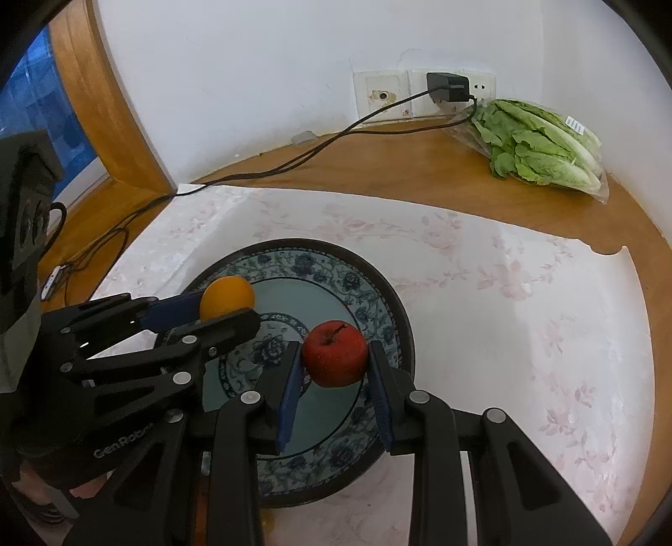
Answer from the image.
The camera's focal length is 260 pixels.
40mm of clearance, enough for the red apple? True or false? true
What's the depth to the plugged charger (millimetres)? 253mm
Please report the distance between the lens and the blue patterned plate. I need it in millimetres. 179mm
